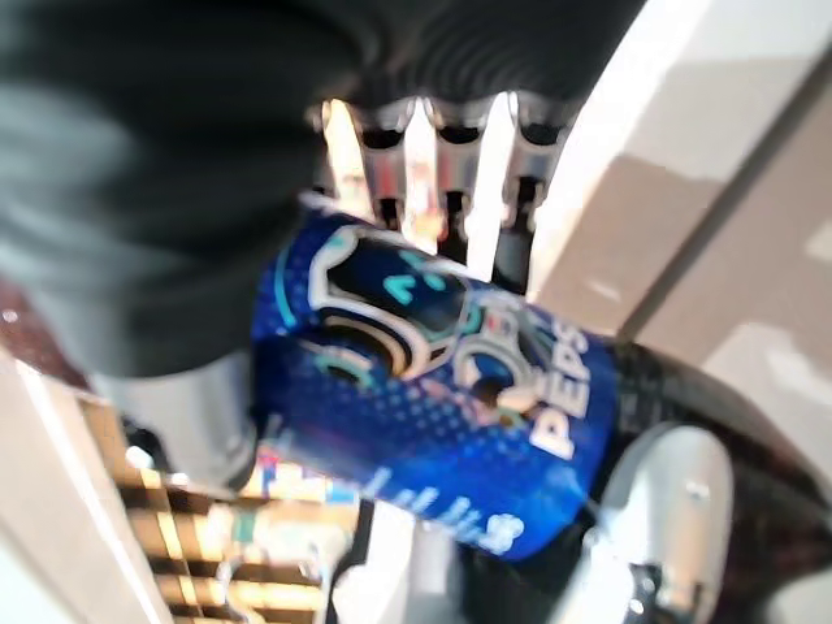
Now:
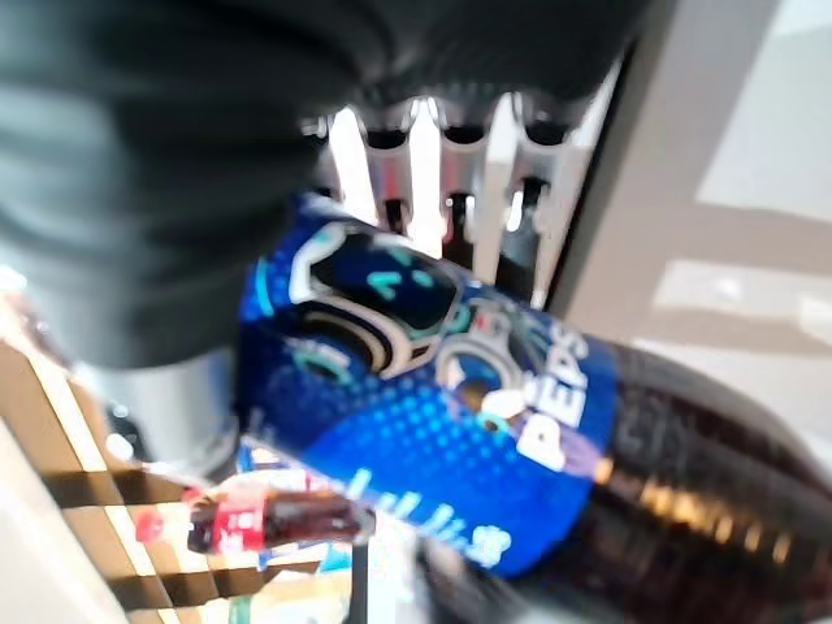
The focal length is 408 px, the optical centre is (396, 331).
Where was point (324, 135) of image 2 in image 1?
on the gripper
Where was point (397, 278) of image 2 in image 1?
moved
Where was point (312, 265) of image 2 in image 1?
moved
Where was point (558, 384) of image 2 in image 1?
moved
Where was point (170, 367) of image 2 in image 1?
on the gripper
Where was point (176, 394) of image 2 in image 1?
on the gripper
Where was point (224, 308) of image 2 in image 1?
on the gripper
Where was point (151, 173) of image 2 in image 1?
on the gripper
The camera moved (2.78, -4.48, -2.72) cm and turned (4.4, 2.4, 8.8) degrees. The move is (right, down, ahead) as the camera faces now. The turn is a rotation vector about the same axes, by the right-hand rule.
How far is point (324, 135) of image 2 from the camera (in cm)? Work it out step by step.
Same point in image 1: it moves with the camera, so can't triangulate
Depth by eye ≈ 6.5 cm
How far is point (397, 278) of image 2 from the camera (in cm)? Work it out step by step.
Same point in image 1: it moved, so can't triangulate
Depth by eye ≈ 9.6 cm
